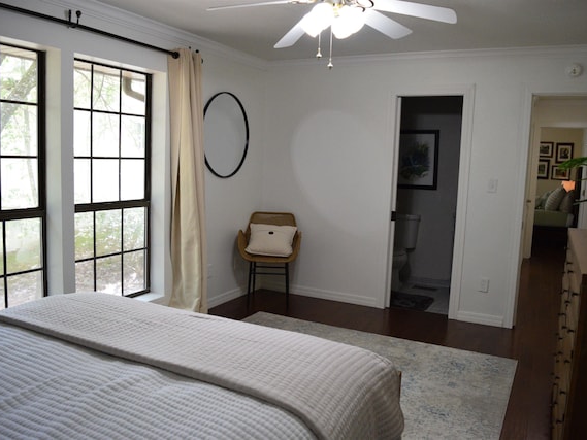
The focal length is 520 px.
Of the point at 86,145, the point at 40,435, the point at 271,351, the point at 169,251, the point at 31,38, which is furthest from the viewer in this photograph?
the point at 169,251

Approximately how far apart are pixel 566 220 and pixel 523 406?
689 centimetres

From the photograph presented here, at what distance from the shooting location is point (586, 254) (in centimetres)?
228

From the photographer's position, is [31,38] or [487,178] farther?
[487,178]

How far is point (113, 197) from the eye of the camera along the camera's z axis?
12.4 ft

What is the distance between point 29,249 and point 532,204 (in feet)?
21.9

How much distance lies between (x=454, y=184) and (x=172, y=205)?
330 centimetres

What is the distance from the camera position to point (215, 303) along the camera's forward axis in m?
4.77

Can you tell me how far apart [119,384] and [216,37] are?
3269mm

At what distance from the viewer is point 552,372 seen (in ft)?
11.5

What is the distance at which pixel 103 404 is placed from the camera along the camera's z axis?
1.50m

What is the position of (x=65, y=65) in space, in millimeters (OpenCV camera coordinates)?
(-1408, -956, 3163)

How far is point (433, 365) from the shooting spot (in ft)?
11.7

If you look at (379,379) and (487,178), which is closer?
(379,379)

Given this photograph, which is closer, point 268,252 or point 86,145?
point 86,145

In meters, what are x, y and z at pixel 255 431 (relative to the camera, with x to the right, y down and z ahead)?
(-0.10, 0.57, 1.39)

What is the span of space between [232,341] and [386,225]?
314 cm

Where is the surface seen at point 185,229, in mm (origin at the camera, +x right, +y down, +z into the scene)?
(-862, 74, 4090)

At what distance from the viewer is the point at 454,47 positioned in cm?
433

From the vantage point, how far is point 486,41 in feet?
13.3

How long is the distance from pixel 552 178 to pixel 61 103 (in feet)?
32.6

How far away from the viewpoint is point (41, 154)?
323cm

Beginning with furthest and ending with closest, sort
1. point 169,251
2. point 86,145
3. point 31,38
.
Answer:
point 169,251 → point 86,145 → point 31,38
